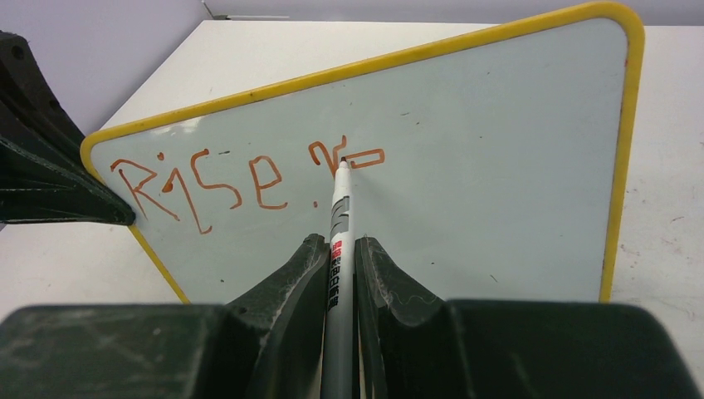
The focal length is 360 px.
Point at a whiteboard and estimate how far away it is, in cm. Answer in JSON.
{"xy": [477, 120], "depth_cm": 17.6}
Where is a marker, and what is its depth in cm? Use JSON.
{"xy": [340, 349], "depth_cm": 9.6}
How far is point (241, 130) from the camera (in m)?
0.198
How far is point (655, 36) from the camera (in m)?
0.396
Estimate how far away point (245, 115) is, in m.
0.194
